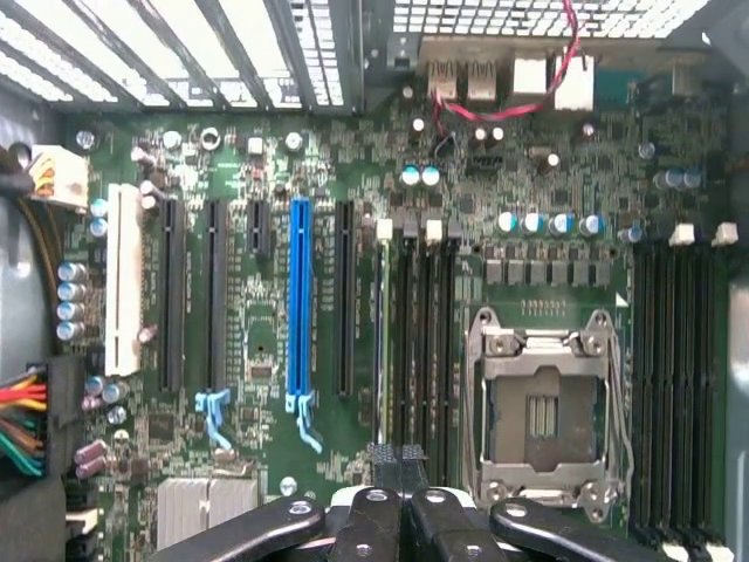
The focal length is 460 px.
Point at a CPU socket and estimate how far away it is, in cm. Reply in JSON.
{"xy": [544, 409], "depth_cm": 21.9}
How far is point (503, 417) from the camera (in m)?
0.219
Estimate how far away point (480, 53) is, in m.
0.197
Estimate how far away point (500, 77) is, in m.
0.212
